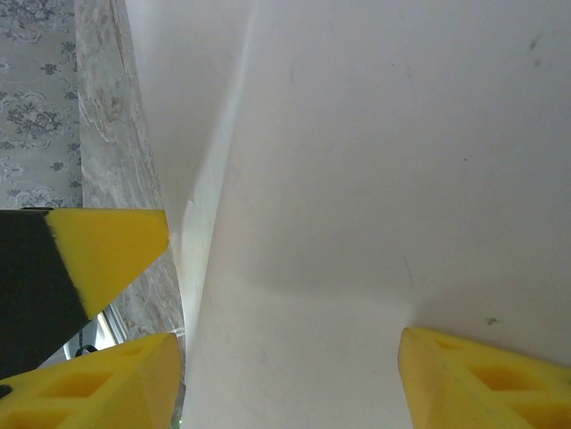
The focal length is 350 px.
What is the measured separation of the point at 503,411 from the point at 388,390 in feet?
0.183

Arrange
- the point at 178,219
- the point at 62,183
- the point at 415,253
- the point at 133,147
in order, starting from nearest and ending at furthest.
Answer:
the point at 415,253, the point at 178,219, the point at 133,147, the point at 62,183

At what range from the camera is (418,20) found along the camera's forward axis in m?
0.081

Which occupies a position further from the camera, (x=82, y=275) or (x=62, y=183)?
(x=62, y=183)

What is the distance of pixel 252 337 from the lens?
0.529 feet

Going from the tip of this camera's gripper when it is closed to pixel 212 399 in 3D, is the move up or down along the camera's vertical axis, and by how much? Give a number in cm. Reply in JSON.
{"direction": "down", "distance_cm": 7.5}

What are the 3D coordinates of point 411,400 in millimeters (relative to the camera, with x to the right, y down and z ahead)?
(31, 46, 86)

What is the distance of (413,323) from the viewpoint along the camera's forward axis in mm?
95

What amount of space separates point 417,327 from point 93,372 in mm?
76

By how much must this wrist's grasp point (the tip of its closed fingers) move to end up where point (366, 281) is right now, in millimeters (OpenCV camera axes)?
(23, -15, 12)

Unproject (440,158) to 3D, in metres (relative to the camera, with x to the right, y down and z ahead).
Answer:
(0.037, -0.013, 0.083)

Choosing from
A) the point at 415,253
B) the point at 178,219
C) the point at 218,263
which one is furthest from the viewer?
the point at 178,219

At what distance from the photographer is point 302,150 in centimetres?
11.7

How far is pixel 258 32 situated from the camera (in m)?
0.124

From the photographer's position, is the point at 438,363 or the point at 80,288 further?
the point at 80,288

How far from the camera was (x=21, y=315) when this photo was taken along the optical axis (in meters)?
0.100

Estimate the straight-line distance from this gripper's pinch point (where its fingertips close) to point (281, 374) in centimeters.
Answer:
6.4

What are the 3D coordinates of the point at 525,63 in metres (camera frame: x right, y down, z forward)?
(0.047, -0.029, 0.067)

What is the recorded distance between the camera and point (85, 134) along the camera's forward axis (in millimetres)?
339

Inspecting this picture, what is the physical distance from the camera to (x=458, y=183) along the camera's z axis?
81 millimetres

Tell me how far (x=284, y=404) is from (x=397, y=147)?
0.120 metres

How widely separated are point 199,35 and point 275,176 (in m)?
0.078

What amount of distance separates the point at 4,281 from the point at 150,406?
0.198 ft

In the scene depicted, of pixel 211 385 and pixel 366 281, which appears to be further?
pixel 211 385

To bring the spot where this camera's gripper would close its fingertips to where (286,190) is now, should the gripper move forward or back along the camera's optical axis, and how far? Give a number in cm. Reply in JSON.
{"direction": "forward", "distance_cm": 3.3}

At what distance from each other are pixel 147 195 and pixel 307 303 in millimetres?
155

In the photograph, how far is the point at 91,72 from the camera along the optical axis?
0.955ft
